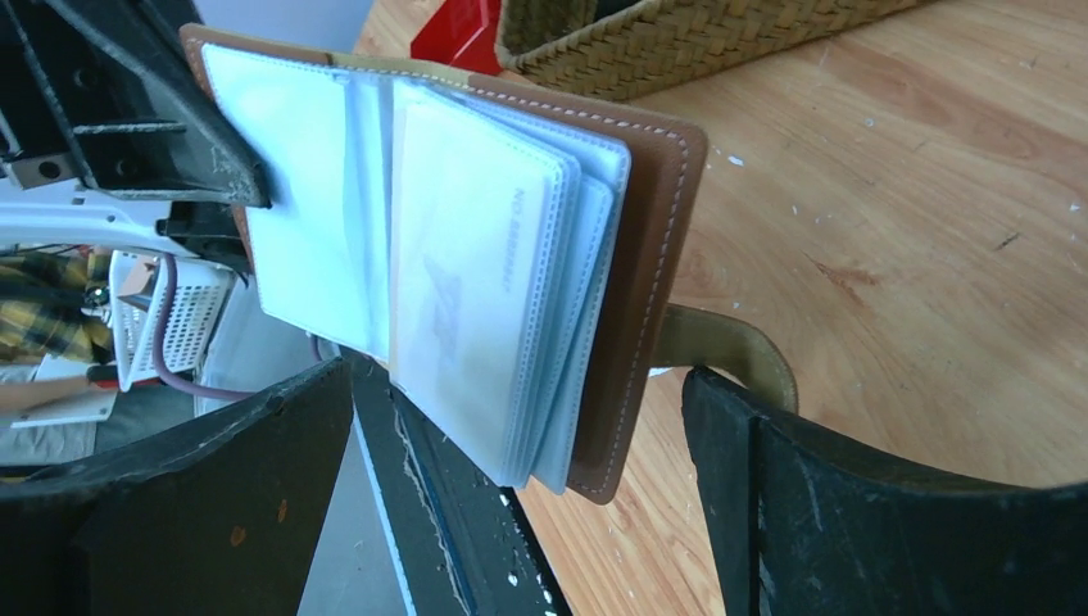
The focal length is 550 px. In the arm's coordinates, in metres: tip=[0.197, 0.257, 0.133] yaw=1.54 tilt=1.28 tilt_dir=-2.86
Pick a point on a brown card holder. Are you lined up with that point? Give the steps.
Brown card holder: pixel (647, 324)
Going straight down, the gripper lands at: (516, 371)
Error right in the picture ≈ 0.044 m
Error up in the picture ≈ 0.005 m
Picture right, in the arm's axes = (cos(yaw), sin(yaw)) = (cos(1.54), sin(1.54)) = (0.031, 1.000)
Picture up, in the arm's axes = (-sin(yaw), cos(yaw)) = (-1.000, 0.031)
Move = error right × picture right + error up × picture up = 0.044 × (0.031, 1.000) + 0.005 × (-1.000, 0.031) = (-0.004, 0.044) m
Target = tip + move = (0.197, 0.257) + (-0.004, 0.044) = (0.193, 0.301) m
Distance to move = √((-0.004)² + 0.044²) = 0.044 m
Lined up (within 0.02 m)? 0.044 ≥ 0.02, so no
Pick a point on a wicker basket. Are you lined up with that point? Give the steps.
Wicker basket: pixel (613, 58)
Going straight down, the gripper lands at: (516, 371)
Error right in the picture ≈ -0.019 m, after correcting for the viewing angle (in raw pixels, the point is right of the landing spot)
Error up in the picture ≈ 0.154 m
Picture right, in the arm's axes = (cos(yaw), sin(yaw)) = (cos(1.54), sin(1.54)) = (0.031, 1.000)
Picture up, in the arm's axes = (-sin(yaw), cos(yaw)) = (-1.000, 0.031)
Move = error right × picture right + error up × picture up = -0.019 × (0.031, 1.000) + 0.154 × (-1.000, 0.031) = (-0.155, -0.014) m
Target = tip + move = (0.197, 0.257) + (-0.155, -0.014) = (0.042, 0.243) m
Distance to move = √((-0.155)² + (-0.014)²) = 0.156 m
Lined up (within 0.02 m)? 0.156 ≥ 0.02, so no
